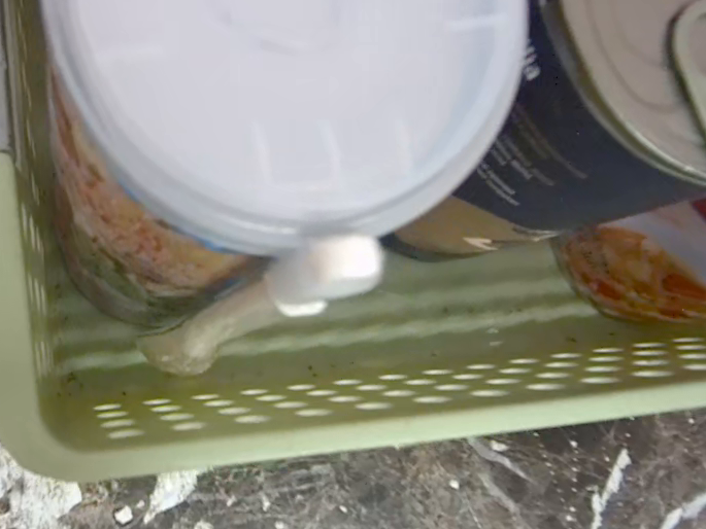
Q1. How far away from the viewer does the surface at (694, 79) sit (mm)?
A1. 156 millimeters

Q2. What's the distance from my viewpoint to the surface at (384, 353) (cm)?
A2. 25.0 centimeters

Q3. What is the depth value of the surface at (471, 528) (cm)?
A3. 25.7 centimeters

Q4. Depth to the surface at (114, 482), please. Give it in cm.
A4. 20.9 centimeters

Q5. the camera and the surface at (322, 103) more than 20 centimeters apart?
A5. Nope

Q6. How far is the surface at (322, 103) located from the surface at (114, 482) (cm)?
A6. 15.9 centimeters

